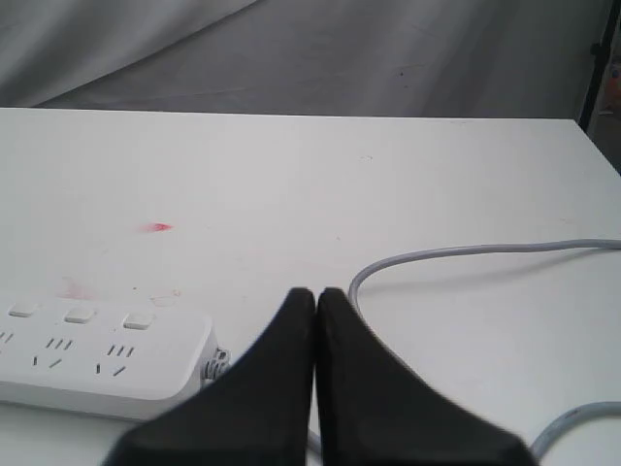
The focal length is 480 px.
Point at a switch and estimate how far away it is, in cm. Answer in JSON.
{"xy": [137, 320], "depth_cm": 31.7}
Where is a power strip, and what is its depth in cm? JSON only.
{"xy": [126, 361], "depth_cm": 29.0}
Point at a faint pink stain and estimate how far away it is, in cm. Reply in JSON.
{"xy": [151, 227], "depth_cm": 46.7}
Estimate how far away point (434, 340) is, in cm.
34.7
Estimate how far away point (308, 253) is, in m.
0.430
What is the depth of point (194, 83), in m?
1.262
